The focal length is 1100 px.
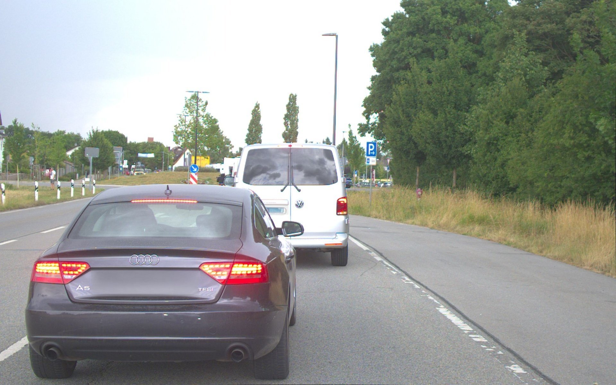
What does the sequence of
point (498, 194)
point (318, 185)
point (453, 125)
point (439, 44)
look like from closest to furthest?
point (318, 185) → point (498, 194) → point (453, 125) → point (439, 44)

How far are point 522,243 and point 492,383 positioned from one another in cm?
1896

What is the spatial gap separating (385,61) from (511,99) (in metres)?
36.0

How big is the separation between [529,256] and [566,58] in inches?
1281

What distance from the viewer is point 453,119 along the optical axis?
5064 cm

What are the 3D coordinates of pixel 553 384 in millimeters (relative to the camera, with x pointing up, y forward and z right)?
(-1422, 8025, 1807)

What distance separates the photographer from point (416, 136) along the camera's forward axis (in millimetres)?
56587

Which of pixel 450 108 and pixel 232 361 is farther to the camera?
pixel 450 108

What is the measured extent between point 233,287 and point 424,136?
46170 millimetres

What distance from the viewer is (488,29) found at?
2700 inches

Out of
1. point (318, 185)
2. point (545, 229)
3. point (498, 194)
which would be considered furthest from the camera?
point (498, 194)

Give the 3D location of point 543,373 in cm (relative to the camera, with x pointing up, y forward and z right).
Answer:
(-143, 854, 184)

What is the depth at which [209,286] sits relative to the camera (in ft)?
23.0

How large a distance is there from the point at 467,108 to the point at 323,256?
35.7 metres

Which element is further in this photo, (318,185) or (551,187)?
(551,187)

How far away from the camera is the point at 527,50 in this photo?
44990 millimetres

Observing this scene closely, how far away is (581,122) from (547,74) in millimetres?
13525

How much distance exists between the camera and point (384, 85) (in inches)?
2870

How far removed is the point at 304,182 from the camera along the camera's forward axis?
55.1ft

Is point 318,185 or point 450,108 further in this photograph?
point 450,108

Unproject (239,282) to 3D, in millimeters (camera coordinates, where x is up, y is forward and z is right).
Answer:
(-599, 7060, -424)

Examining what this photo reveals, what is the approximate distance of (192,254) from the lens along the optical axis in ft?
22.9

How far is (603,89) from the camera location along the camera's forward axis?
31.4m
